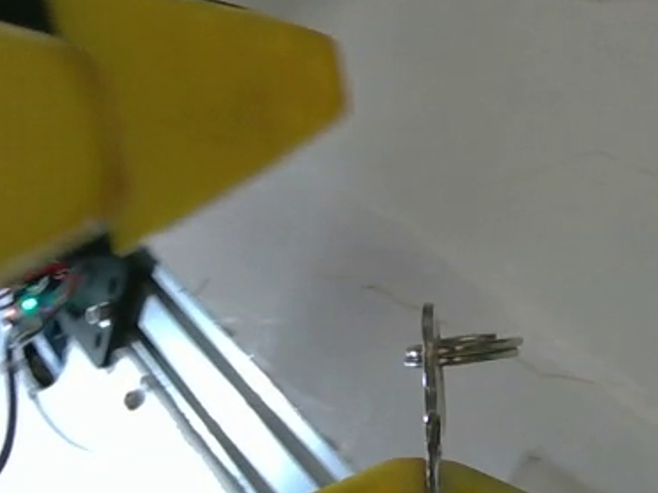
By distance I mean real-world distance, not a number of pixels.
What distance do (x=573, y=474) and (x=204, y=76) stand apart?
14.8 centimetres

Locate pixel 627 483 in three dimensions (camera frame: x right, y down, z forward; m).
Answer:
(0.081, 0.065, 0.181)

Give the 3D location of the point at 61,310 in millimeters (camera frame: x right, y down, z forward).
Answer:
(-159, 38, 440)

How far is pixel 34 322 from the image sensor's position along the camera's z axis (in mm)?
452

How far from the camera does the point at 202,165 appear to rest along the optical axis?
5.36 inches

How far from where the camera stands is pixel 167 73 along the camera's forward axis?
0.132 meters

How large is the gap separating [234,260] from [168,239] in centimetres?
5.9

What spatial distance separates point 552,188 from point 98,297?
28.4 cm

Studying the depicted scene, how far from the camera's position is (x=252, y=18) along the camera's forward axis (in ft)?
0.417

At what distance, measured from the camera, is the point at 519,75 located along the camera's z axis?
8.25 inches

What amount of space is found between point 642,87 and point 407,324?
11.1cm

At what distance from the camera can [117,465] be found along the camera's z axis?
1.325 ft

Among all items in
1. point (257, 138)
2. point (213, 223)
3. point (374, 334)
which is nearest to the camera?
point (257, 138)

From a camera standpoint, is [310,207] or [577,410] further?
[310,207]

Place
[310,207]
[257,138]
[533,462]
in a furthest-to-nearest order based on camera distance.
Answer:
[310,207] → [533,462] → [257,138]

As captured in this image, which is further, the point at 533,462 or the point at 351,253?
the point at 351,253

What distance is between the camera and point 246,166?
0.134m

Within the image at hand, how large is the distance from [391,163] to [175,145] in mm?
125

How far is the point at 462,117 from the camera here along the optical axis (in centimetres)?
22.6

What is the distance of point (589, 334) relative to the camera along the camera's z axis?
0.624 feet

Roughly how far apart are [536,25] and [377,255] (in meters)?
0.097

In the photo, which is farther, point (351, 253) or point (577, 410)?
point (351, 253)

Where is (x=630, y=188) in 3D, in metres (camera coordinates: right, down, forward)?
(0.083, -0.016, 0.182)
